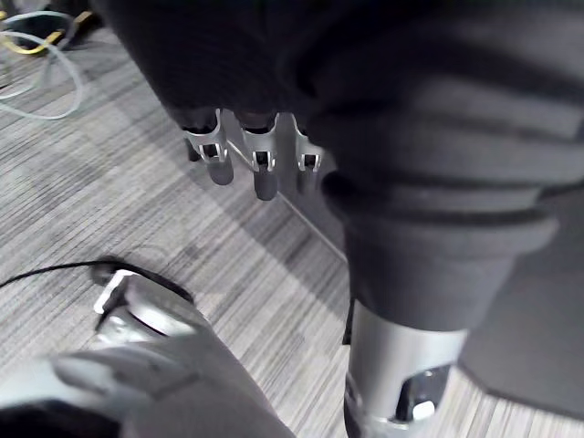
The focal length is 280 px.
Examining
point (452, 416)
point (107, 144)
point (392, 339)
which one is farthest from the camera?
point (452, 416)

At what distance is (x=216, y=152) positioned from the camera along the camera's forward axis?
162 mm

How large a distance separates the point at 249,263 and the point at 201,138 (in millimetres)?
558

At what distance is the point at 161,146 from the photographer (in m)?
0.682

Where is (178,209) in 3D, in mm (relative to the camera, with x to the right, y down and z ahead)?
(-289, -43, 659)

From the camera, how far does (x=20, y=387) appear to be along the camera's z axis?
0.141 meters

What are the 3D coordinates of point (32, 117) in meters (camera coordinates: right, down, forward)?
(-0.594, -0.245, 0.609)

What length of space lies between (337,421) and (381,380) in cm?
74.2

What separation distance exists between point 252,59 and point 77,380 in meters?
0.180

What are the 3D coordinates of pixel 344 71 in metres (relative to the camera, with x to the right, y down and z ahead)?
(0.009, -0.030, 0.053)

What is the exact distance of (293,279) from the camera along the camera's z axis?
718mm

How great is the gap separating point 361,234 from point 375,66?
0.113ft

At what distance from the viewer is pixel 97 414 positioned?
0.129 meters

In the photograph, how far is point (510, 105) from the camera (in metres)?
0.045

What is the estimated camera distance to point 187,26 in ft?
0.207

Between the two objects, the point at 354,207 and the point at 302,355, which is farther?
the point at 302,355

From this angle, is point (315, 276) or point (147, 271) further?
point (315, 276)

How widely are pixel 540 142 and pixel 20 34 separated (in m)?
0.990

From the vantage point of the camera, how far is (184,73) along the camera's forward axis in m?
0.078

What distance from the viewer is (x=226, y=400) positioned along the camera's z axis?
163mm

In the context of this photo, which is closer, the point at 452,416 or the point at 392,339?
the point at 392,339

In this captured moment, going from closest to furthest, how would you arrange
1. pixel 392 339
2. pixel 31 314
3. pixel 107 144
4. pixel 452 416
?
pixel 392 339, pixel 31 314, pixel 107 144, pixel 452 416

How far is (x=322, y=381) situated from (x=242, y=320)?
0.255 metres
